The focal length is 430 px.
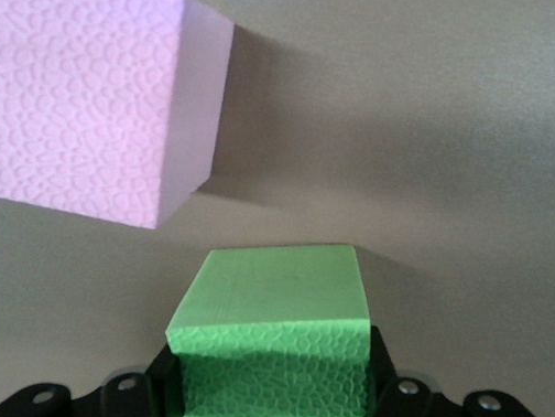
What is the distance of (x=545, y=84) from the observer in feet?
0.502

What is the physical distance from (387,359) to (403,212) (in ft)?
0.208

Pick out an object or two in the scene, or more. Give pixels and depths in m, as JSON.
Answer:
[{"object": "green block", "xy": [269, 367], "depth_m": 0.126}]

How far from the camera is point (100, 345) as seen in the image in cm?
20.4

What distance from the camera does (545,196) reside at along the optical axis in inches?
6.51

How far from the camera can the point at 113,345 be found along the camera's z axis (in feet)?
0.666

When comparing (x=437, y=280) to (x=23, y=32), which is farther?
(x=437, y=280)

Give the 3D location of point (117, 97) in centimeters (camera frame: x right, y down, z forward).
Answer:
(-3.9, -2.7, 10.6)

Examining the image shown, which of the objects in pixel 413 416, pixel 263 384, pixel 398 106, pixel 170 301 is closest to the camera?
pixel 413 416

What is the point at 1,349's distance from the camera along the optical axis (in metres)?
0.208

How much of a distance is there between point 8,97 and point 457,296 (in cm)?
17.5

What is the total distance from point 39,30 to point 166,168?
0.043 meters

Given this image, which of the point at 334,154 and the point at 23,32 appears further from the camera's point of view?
the point at 334,154

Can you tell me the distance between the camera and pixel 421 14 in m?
0.150

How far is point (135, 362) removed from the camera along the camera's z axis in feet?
0.671

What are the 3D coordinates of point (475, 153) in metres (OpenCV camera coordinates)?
(0.078, -0.022, 0.163)

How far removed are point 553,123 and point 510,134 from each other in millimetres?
17

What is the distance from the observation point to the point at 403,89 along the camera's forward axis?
159mm
